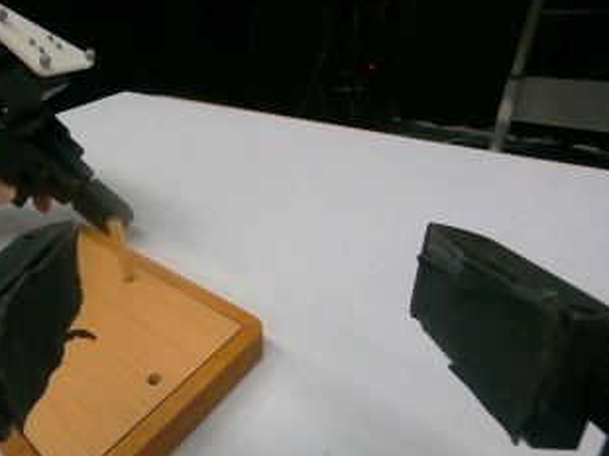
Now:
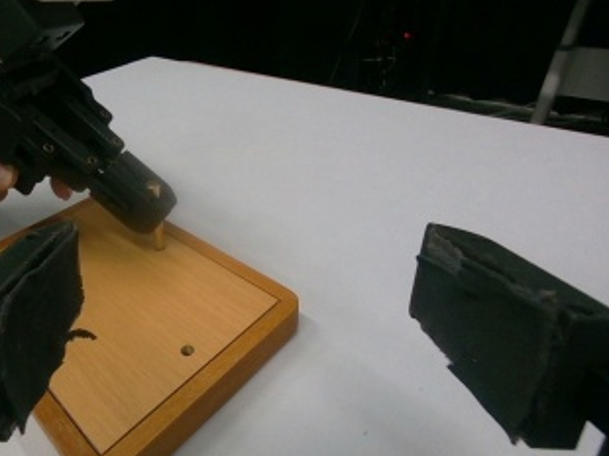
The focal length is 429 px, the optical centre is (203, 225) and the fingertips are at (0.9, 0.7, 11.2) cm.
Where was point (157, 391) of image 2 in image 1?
[124, 421]
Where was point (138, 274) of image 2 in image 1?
[106, 305]
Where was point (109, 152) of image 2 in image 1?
[83, 177]
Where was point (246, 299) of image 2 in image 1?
[212, 326]
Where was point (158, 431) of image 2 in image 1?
out of view
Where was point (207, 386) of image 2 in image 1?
[173, 413]
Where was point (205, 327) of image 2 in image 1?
[171, 355]
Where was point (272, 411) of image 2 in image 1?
[238, 437]
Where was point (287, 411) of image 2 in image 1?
[254, 437]
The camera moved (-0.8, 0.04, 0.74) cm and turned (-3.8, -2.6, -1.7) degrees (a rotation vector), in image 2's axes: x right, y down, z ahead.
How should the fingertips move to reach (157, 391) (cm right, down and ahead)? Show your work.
Same point in image 1: (124, 421)
Lens distortion: small, but the point shifts too little to triangulate reliably
Estimated depth ≈ 17.0 cm
Right of the camera = (x - centre x) × depth / focal length = (157 - 203) × 17.0 / 429 = -1.8 cm
Down from the camera = (y - centre y) × depth / focal length = (391 - 225) × 17.0 / 429 = 6.6 cm
From the fingertips = (right, down, depth) - fingertips = (-1.8, 6.6, 17.0) - (0.9, 0.7, 11.2) = (-2.7, 5.9, 5.8) cm
Between the fingers? no
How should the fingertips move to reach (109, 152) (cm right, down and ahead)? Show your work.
Same point in image 1: (83, 177)
Lens distortion: small
Without the rotation = (83, 177) rotated by (3.8, 2.6, 1.7) degrees = (105, 145)
Parallax in y = 145 - 152 = -7 px, too small to triangulate
Estimated depth ≈ 23.5 cm
Right of the camera = (x - centre x) × depth / focal length = (109 - 203) × 23.5 / 429 = -5.1 cm
Down from the camera = (y - centre y) × depth / focal length = (152 - 225) × 23.5 / 429 = -4.0 cm
From the fingertips = (right, down, depth) - fingertips = (-5.1, -4.0, 23.5) - (0.9, 0.7, 11.2) = (-6.0, -4.7, 12.3) cm
Between the fingers? no
